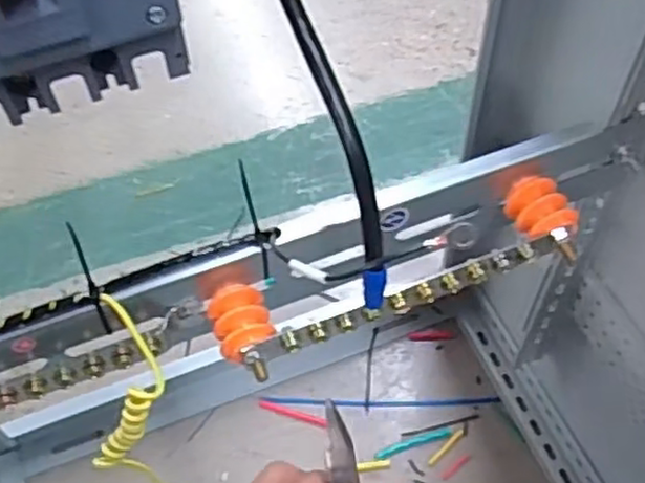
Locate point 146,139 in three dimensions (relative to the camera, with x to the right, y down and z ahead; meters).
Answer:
(-0.254, -0.146, 1.074)

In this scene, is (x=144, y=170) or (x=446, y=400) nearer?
(x=446, y=400)

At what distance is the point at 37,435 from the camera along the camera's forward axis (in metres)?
0.818

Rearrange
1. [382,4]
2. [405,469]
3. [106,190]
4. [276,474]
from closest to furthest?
[276,474]
[405,469]
[106,190]
[382,4]

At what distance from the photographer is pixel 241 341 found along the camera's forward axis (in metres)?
0.423

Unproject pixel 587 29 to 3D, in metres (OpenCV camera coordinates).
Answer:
(0.194, -0.154, 0.557)

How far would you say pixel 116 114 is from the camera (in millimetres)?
1054

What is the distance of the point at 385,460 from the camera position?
2.606ft

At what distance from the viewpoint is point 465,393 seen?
836 millimetres

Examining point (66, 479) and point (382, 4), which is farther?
point (382, 4)

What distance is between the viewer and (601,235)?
0.606 m

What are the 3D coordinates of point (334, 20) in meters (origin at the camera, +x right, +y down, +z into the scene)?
(0.017, -0.342, 1.170)

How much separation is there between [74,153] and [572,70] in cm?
71.4

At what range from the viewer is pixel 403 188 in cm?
46.6

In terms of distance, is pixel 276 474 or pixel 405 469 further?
pixel 405 469

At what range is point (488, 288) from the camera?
863mm

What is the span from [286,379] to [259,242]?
1.536 ft

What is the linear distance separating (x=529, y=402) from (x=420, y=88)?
50.7 centimetres

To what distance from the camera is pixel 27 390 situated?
16.38 inches

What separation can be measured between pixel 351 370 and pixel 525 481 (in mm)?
222

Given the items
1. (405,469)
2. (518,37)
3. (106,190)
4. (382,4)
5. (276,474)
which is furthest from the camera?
(382,4)

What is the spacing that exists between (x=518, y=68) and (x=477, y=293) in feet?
1.084

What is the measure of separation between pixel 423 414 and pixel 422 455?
4.6 centimetres
